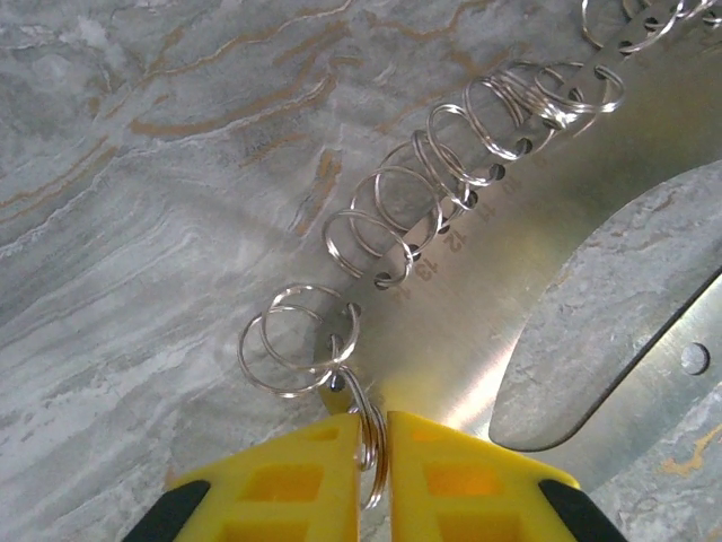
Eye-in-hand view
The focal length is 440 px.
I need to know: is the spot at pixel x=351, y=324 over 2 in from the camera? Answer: Yes.
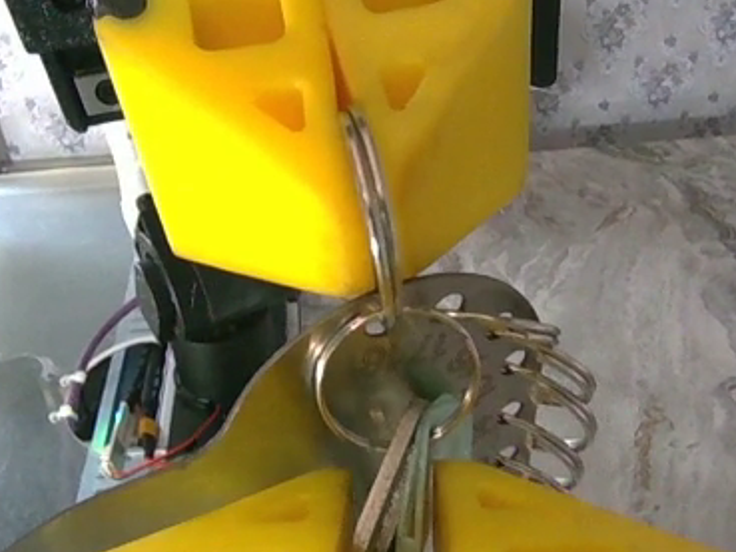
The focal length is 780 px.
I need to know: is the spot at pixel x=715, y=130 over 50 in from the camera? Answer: No.
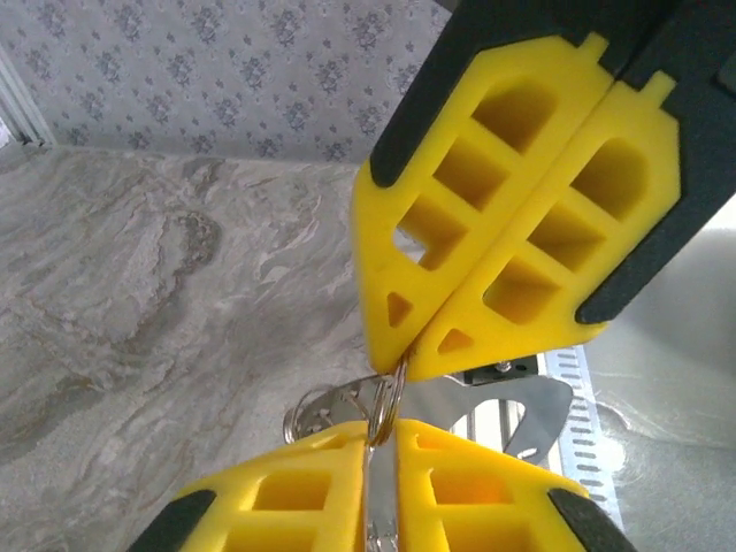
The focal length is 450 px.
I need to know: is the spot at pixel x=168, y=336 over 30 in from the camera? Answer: No.
